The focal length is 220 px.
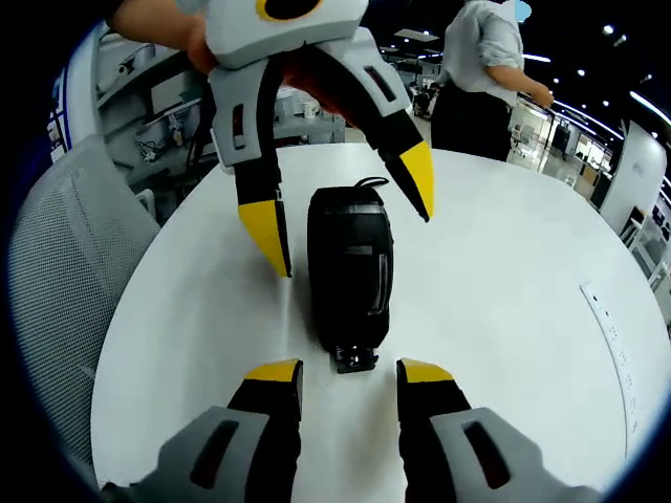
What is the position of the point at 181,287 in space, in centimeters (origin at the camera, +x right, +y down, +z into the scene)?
(-15.9, 3.0, 17.5)

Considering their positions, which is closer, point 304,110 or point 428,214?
point 428,214

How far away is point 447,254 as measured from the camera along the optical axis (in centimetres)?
21.2

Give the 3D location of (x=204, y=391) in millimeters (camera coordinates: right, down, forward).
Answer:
(-97, 94, 112)

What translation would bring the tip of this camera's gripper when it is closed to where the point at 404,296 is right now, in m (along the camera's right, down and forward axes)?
(0.045, -0.030, 0.050)

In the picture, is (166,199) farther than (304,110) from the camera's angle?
Yes

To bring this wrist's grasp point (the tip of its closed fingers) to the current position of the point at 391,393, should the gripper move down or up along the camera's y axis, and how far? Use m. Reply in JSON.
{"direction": "down", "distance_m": 0.025}

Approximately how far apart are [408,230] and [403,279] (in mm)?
73

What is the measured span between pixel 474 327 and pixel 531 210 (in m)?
0.322

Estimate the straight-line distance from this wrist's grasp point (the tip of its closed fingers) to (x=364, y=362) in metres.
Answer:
0.009

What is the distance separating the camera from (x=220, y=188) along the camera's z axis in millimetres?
319

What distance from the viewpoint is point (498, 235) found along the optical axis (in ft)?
0.785

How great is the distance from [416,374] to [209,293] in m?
0.177

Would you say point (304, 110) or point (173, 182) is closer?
point (304, 110)

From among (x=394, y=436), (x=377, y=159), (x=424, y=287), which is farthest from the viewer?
(x=377, y=159)

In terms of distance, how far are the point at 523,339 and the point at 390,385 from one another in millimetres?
129

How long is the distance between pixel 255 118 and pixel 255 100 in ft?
0.035

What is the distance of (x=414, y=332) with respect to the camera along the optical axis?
0.500 feet

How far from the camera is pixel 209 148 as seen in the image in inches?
31.68

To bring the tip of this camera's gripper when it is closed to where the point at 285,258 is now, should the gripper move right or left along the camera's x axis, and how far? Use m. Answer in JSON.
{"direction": "left", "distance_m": 0.038}

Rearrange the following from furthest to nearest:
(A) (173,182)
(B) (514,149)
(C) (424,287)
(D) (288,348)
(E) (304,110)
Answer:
(B) (514,149) → (A) (173,182) → (E) (304,110) → (C) (424,287) → (D) (288,348)

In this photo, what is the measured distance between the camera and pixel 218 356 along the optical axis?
0.436ft

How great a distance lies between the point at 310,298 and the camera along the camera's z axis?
0.174 m

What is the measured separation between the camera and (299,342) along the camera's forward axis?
0.482 feet

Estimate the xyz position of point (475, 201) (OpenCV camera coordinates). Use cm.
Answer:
(20.4, -8.7, 29.6)

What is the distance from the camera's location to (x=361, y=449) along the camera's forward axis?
0.311 feet

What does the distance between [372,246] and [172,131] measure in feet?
4.912
